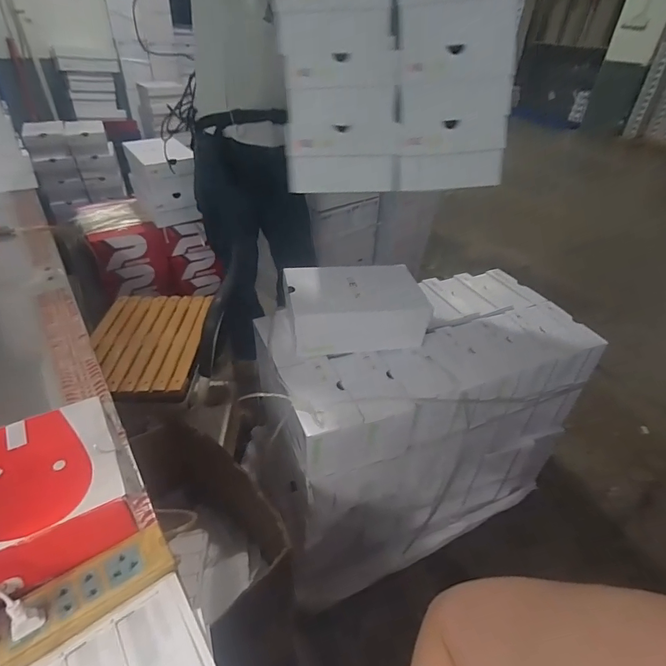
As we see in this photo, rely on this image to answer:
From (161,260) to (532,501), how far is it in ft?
5.034

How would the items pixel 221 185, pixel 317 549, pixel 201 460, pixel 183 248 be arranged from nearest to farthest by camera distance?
pixel 201 460 < pixel 317 549 < pixel 221 185 < pixel 183 248

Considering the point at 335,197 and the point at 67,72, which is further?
the point at 67,72

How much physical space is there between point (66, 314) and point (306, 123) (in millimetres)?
580

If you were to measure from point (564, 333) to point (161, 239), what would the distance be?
4.421 feet

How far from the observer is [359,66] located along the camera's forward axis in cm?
68.2

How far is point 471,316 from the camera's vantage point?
1.068 metres

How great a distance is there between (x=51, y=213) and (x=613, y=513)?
2665mm

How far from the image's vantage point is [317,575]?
1118mm

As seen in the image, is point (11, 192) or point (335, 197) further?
point (335, 197)

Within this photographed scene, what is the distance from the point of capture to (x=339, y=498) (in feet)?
2.997

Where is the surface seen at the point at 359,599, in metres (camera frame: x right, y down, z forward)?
(0.068, 0.687, 1.077)

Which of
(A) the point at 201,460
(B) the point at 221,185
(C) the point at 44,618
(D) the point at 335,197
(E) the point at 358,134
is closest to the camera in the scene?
(C) the point at 44,618

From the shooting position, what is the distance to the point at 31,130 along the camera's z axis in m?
1.917

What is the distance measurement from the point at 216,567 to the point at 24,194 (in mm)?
1267

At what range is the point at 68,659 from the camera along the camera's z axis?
14.82 inches

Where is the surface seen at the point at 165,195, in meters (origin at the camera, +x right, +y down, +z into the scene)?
(-0.564, -0.463, 1.408)

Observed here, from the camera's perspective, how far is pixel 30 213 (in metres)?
1.342

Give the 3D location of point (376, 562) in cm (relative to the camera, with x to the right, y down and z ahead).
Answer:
(11.4, 60.5, 110.2)

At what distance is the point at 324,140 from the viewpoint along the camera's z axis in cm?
71.8

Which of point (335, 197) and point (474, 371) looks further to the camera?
point (335, 197)

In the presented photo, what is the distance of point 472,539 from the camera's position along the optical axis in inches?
49.37

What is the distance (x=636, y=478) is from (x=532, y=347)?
85.2cm
